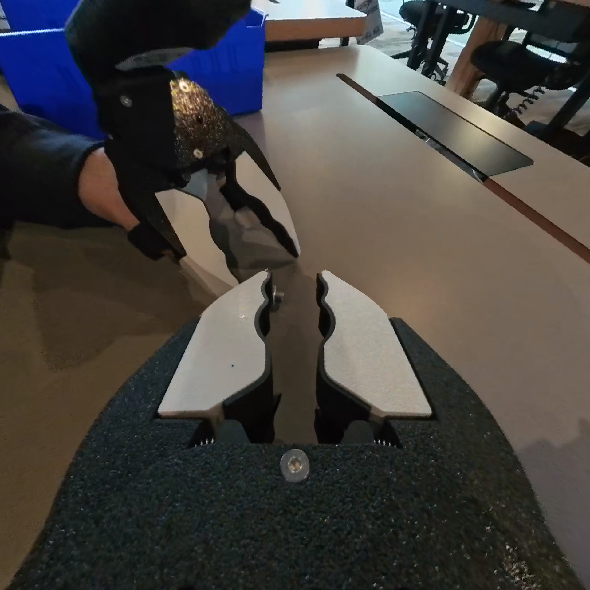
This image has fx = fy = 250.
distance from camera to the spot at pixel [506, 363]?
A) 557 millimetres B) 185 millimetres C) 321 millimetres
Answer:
B
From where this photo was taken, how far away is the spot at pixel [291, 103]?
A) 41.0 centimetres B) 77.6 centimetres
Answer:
A
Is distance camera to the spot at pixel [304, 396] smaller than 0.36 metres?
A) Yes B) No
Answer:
A
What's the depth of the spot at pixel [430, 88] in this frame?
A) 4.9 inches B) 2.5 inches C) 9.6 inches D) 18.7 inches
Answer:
D
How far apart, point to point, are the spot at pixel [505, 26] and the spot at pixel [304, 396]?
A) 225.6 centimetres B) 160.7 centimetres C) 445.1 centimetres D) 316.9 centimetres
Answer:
D
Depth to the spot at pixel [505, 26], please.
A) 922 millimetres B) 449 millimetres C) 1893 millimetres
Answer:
C
